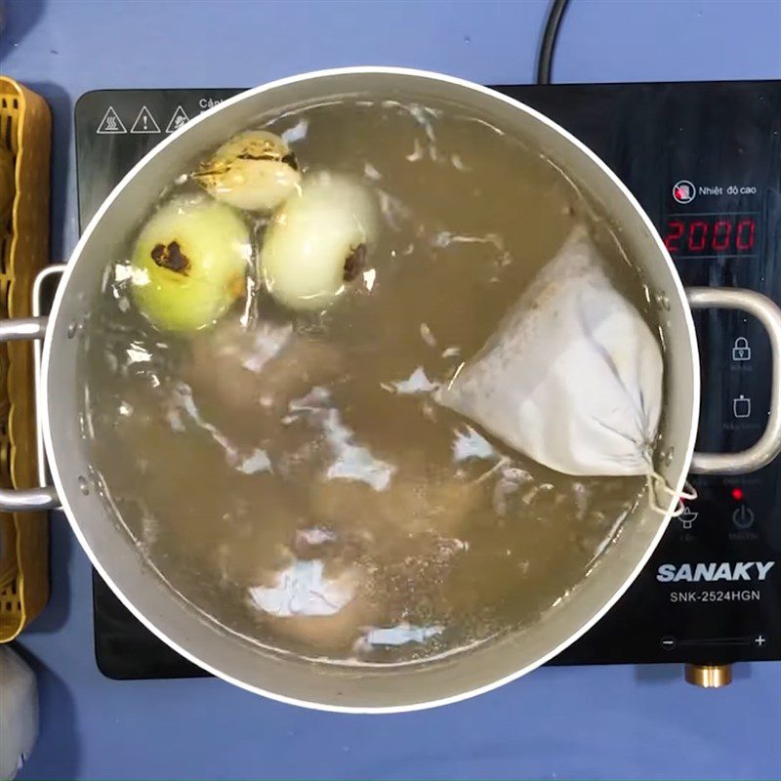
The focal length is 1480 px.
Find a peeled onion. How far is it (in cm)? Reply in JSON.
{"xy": [317, 241], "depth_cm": 70.6}
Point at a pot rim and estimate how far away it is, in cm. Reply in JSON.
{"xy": [239, 100], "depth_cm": 63.4}
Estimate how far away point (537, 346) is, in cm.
70.3
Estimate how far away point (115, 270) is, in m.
0.71
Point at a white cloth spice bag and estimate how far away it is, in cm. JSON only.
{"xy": [569, 373], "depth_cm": 68.9}
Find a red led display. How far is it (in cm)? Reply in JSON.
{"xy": [710, 235], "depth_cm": 75.0}
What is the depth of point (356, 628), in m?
0.74
